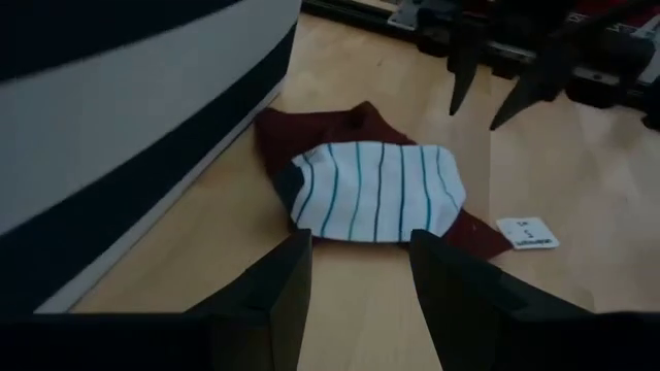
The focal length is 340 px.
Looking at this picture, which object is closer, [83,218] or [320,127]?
[83,218]

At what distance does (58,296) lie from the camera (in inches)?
7.24

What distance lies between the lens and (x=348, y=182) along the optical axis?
243mm

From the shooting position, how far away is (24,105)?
0.12 m

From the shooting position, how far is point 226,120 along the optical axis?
27.9 centimetres

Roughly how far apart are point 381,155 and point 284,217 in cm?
9.3

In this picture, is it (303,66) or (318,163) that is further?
(303,66)

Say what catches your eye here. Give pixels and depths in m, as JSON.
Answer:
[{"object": "maroon garment", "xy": [340, 130], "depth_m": 0.324}, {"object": "teal-striped white sock", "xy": [373, 193], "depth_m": 0.250}]

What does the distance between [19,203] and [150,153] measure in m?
0.07

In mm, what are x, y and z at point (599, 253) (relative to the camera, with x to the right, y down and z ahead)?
(243, 58, 300)

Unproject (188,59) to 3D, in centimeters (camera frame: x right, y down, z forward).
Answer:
(-8.0, -7.2, 18.4)

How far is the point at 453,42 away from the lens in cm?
30.4

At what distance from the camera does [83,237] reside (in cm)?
17.8

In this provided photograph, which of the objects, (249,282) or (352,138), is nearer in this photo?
(249,282)

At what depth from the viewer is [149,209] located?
0.23 m

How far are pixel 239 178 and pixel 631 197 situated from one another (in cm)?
41.7

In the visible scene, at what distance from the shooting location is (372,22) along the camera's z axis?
57.4cm

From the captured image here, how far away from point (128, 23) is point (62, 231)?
0.10m
